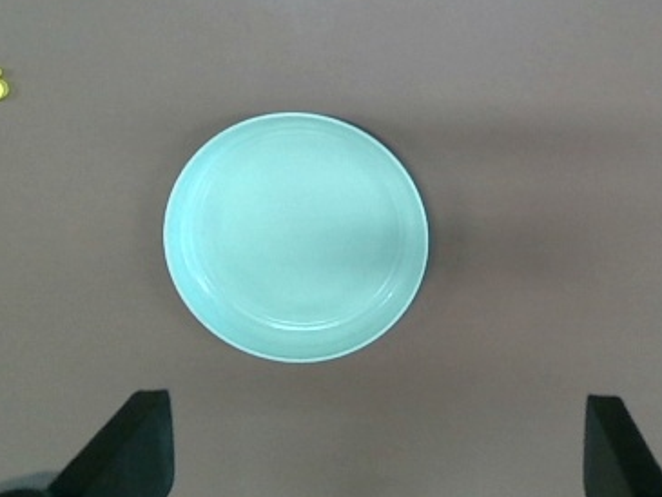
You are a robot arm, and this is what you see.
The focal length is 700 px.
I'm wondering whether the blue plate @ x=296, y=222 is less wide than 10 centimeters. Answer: nope
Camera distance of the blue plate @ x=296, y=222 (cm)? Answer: about 54.7 centimeters
